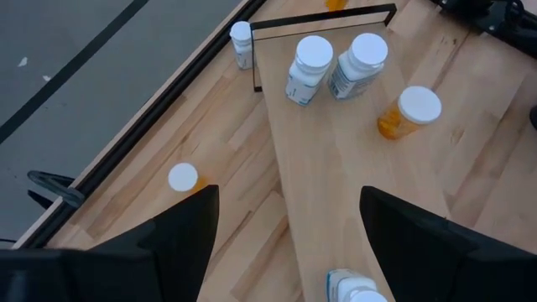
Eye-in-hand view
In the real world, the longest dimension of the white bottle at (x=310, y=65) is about 8.4 cm.
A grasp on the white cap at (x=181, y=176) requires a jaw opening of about 4.5 cm.
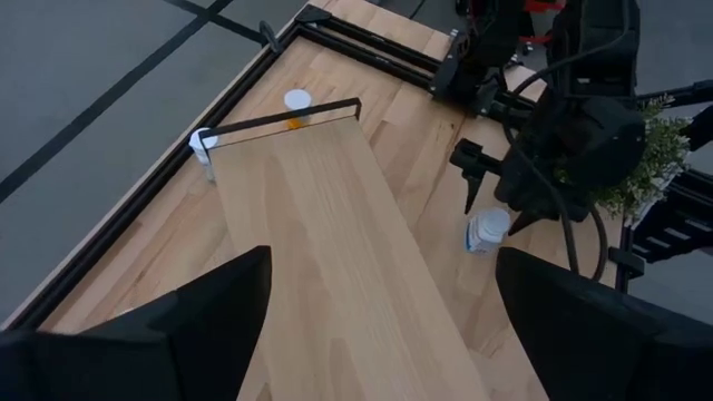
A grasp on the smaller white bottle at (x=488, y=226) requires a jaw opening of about 5.6 cm.
